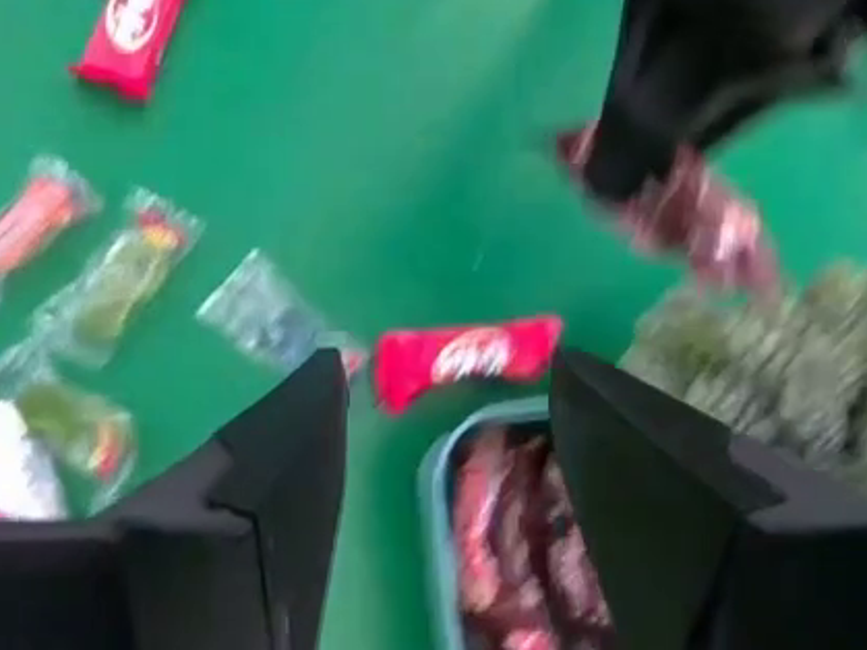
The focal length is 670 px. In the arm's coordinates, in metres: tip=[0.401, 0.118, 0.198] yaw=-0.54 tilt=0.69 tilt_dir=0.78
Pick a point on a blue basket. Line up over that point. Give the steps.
Blue basket: pixel (528, 410)
Going straight down, the gripper lands at: (313, 449)
Gap right in the image ≈ 0.078 m
Gap up in the image ≈ 0.013 m
Image right, in the arm's axes = (cos(yaw), sin(yaw)) = (cos(-0.54), sin(-0.54)) = (0.858, -0.514)
Image up, in the arm's axes = (-sin(yaw), cos(yaw)) = (0.514, 0.858)
Move = gap right × image right + gap up × image up = 0.078 × (0.858, -0.514) + 0.013 × (0.514, 0.858) = (0.074, -0.029) m
Target = tip + move = (0.401, 0.118) + (0.074, -0.029) = (0.475, 0.089) m
Length of the move = √(0.074² + (-0.029)²) = 0.079 m
Lined up already (within 0.02 m)? 0.079 ≥ 0.02, so no
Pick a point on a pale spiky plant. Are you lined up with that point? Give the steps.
Pale spiky plant: pixel (830, 371)
Going straight down, the gripper lands at: (313, 449)
Gap right in the image ≈ 0.153 m
Gap up in the image ≈ 0.021 m
Image right, in the arm's axes = (cos(yaw), sin(yaw)) = (cos(-0.54), sin(-0.54)) = (0.858, -0.514)
Image up, in the arm's axes = (-sin(yaw), cos(yaw)) = (0.514, 0.858)
Move = gap right × image right + gap up × image up = 0.153 × (0.858, -0.514) + 0.021 × (0.514, 0.858) = (0.142, -0.061) m
Target = tip + move = (0.401, 0.118) + (0.142, -0.061) = (0.543, 0.057) m
Length of the move = √(0.142² + (-0.061)²) = 0.155 m
Lined up (within 0.02 m)? 0.155 ≥ 0.02, so no
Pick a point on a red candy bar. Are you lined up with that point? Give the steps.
Red candy bar: pixel (118, 63)
Going straight down, the gripper lands at: (313, 449)
Gap right in the image ≈ -0.096 m
Gap up in the image ≈ 0.165 m
Image right, in the arm's axes = (cos(yaw), sin(yaw)) = (cos(-0.54), sin(-0.54)) = (0.858, -0.514)
Image up, in the arm's axes = (-sin(yaw), cos(yaw)) = (0.514, 0.858)
Move = gap right × image right + gap up × image up = -0.096 × (0.858, -0.514) + 0.165 × (0.514, 0.858) = (0.002, 0.191) m
Target = tip + move = (0.401, 0.118) + (0.002, 0.191) = (0.403, 0.309) m
Length of the move = √(0.002² + 0.191²) = 0.191 m
Lined up (within 0.02 m)? 0.191 ≥ 0.02, so no
